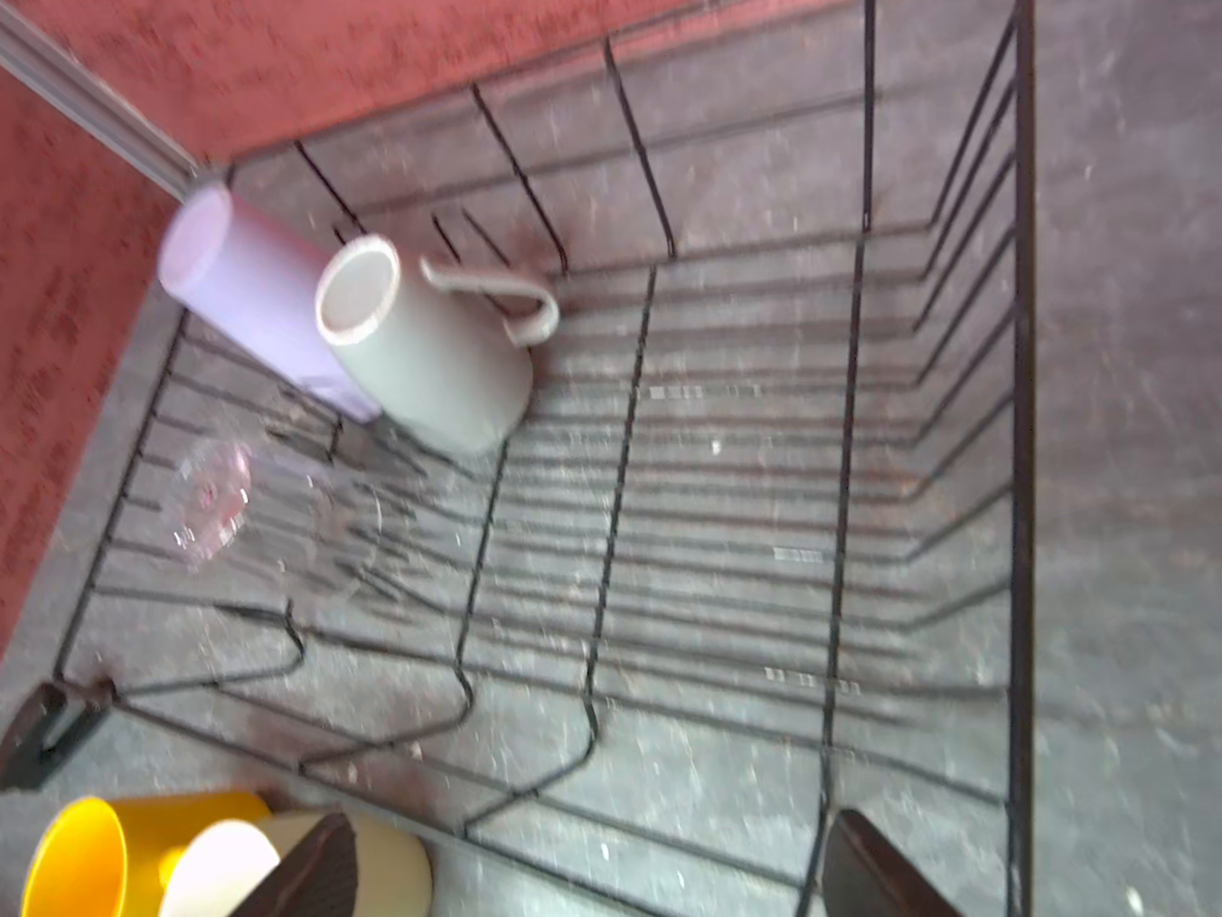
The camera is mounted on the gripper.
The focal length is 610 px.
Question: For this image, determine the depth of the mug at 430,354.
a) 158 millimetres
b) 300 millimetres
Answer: b

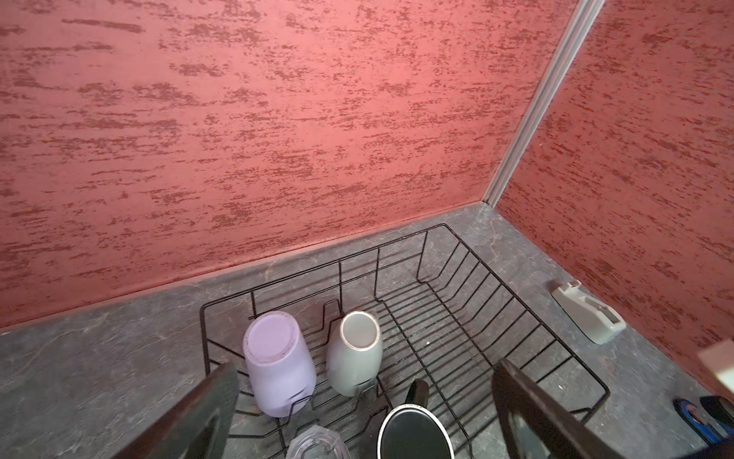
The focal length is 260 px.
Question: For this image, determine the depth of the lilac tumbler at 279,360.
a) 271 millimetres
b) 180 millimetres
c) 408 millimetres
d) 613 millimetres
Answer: a

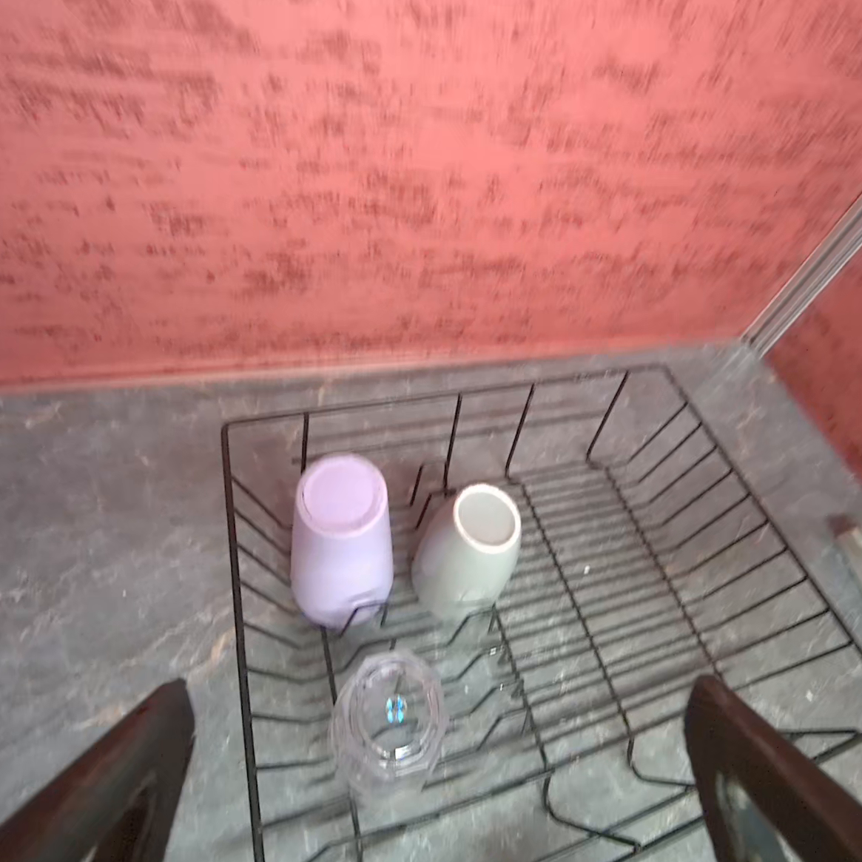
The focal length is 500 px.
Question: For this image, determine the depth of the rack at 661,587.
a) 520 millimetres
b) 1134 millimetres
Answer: a

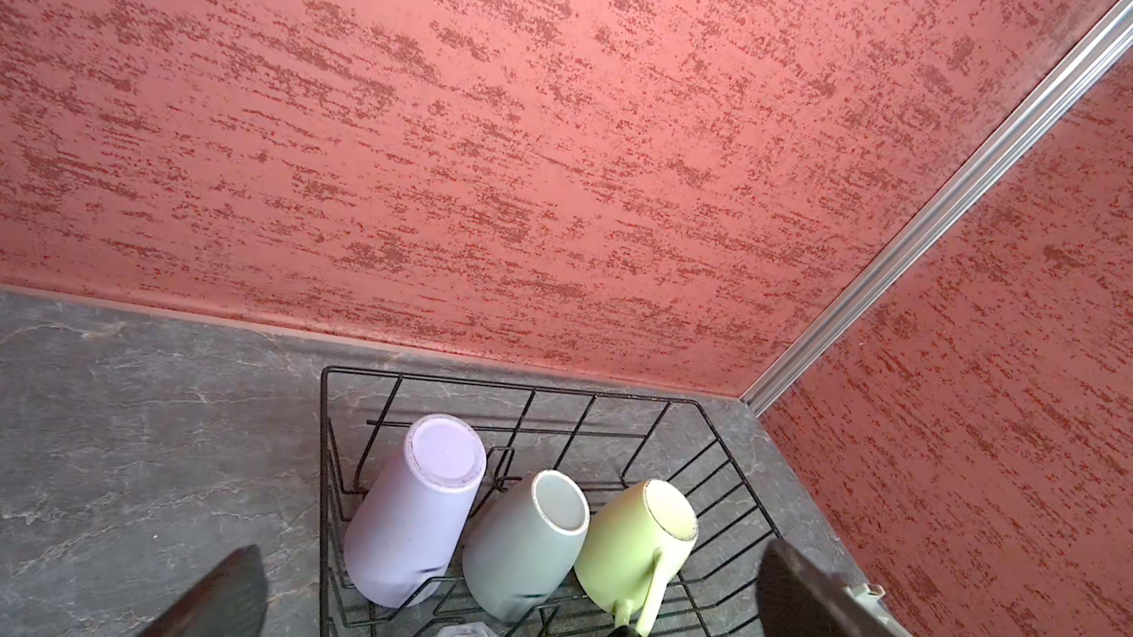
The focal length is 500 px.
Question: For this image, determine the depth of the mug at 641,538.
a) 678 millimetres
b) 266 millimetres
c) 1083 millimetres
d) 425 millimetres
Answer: d

